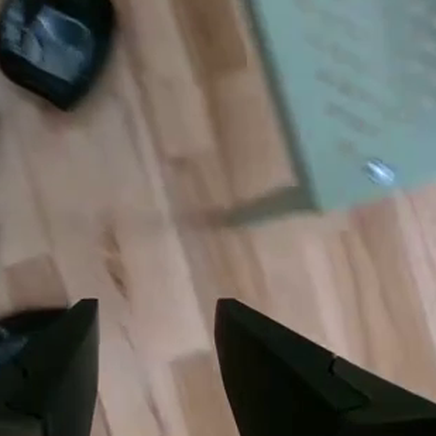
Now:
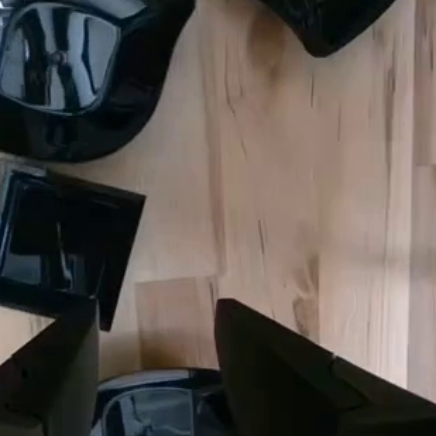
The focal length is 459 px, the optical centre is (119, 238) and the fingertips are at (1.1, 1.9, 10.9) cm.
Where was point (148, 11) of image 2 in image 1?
out of view
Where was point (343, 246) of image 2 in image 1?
[128, 220]
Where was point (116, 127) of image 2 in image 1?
out of view
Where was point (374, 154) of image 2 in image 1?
[130, 160]
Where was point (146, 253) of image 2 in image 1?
[2, 247]
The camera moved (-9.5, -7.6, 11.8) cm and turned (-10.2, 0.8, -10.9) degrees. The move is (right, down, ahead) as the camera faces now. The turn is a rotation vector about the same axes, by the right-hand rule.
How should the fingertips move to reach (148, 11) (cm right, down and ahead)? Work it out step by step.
In image 1: out of view, so can't triangulate
Depth by eye ≈ 17.3 cm
Right of the camera = (x − centre x) × depth / focal length = (148 − 119) × 17.3 / 459 = 1.1 cm
Down from the camera = (y − centre y) × depth / focal length = (11 − 238) × 17.3 / 459 = -8.6 cm
Offset = (right, down, depth) − fingertips = (1.1, -8.6, 17.3) − (1.1, 1.9, 10.9) = (0.0, -10.5, 6.4) cm
Between the fingers? no
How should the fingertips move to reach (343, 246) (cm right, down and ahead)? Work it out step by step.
In image 1: (128, 220)
Lens distortion: small
With the camera's turn undone = (128, 220) rotated by (10.2, -0.8, 10.9) degrees = (133, 139)
Disparity in x = 133 − 343 = -210 px
Pixels from centre = 133 − 119 = 14 px
Depth = (focal length × move right − pixels from centre × move ahead) / disparity = (459 × (-9.5) − 14 × 11.8) / (-210) = (-4360.5 − 165.2) / (-210) = -4525.7 / (-210) = 21.6 cm
Right of the camera = (x − centre x) × depth / focal length = (343 − 119) × 21.6 / 459 = 10.5 cm
Down from the camera = (y − centre y) × depth / focal length = (246 − 238) × 21.6 / 459 = 0.4 cm
Offset = (right, down, depth) − fingertips = (10.5, 0.4, 21.6) − (1.1, 1.9, 10.9) = (9.4, -1.5, 10.7) cm
Between the fingers? no
